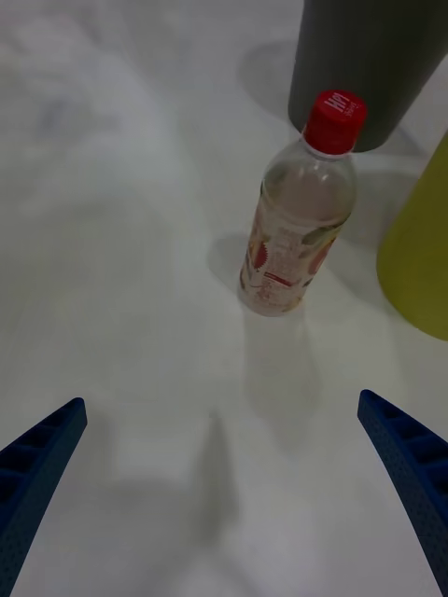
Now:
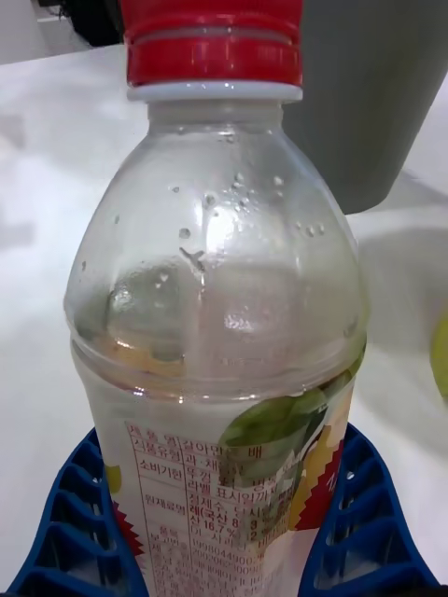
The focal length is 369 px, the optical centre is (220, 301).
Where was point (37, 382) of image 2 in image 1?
[129, 223]
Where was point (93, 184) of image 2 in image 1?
[161, 88]
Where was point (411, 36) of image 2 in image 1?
[420, 29]
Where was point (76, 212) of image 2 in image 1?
[148, 109]
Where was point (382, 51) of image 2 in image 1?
[398, 35]
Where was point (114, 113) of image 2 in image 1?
[176, 21]
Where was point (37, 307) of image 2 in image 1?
[125, 176]
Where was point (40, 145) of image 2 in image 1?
[114, 42]
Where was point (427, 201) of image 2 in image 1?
[411, 153]
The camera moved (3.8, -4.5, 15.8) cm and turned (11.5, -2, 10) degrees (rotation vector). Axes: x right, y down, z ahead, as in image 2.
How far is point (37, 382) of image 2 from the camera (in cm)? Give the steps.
In image 1: (129, 223)
Lens distortion: small
Corrected for the turn = (129, 223) rotated by (-11.5, 2, -10) degrees = (139, 313)
Shift in x = 139 - 37 = 102 px
Pixels from centre = 139 - 220 = -81 px
Depth = (focal length * move right - pixels from centre * move ahead) / shift = (369 * 3.8 - (-81) * 15.8) / 102 = (1402.2 - (-1279.8)) / 102 = 2682 / 102 = 26.3 cm
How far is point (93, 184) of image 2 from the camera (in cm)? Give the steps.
In image 1: (161, 88)
Lens distortion: small
Corrected for the turn = (161, 88) rotated by (-11.5, 2, -10) degrees = (152, 189)
Shift in x = 152 - 93 = 59 px
Pixels from centre = 152 - 220 = -68 px
Depth = (focal length * move right - pixels from centre * move ahead) / shift = (369 * 3.8 - (-68) * 15.8) / 59 = (1402.2 - (-1074.4)) / 59 = 2476.6 / 59 = 42.0 cm
